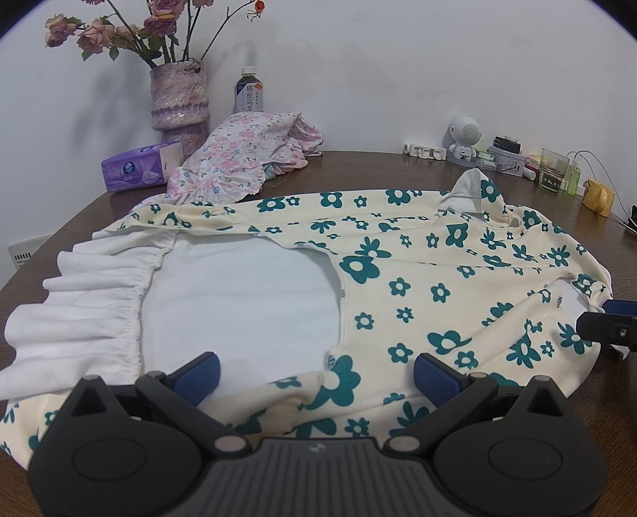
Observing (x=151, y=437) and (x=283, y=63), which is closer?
(x=151, y=437)

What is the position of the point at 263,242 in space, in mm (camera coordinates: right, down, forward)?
(-49, -15, 265)

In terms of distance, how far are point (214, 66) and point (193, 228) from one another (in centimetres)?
53.7

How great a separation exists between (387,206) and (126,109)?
70.5 cm

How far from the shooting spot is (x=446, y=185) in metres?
0.49

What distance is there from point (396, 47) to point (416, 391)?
0.76 m

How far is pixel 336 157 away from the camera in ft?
2.00

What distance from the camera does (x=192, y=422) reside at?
0.06 meters

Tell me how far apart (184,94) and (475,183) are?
55.1cm

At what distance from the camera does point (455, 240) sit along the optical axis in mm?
270

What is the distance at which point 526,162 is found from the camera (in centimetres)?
70.6

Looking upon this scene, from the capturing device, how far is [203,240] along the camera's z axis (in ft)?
0.89

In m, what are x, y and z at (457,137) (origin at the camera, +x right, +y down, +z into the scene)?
(0.354, -0.320, 0.662)

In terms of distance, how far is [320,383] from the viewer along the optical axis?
129mm

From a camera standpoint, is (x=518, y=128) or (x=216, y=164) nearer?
(x=216, y=164)

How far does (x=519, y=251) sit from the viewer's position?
10.67 inches

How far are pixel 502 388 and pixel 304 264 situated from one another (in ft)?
0.57

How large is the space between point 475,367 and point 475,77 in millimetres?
814

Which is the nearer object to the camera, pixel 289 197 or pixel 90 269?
pixel 90 269

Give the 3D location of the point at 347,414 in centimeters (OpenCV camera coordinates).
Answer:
(1.4, 7.1, 12.2)

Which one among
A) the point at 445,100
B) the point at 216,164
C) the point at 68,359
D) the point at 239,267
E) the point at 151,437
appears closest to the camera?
the point at 151,437

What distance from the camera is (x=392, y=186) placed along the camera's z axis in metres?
0.45

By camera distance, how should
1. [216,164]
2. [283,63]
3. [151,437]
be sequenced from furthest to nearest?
[283,63], [216,164], [151,437]
